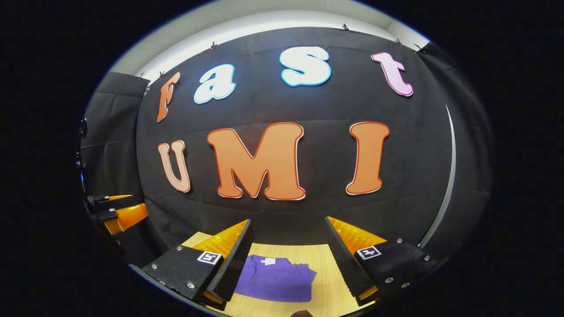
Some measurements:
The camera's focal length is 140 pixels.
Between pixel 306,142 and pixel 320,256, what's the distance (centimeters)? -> 61 cm
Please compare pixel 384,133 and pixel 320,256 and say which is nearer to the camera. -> Pixel 384,133
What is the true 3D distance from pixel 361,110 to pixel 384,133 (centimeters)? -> 12 cm
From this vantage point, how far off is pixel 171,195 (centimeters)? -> 60 cm
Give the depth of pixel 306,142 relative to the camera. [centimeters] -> 44 cm
